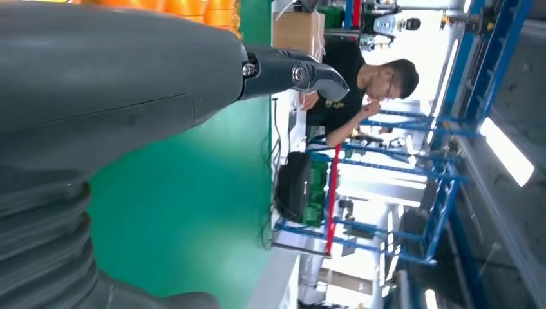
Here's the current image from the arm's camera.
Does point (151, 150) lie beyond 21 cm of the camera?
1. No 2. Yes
2
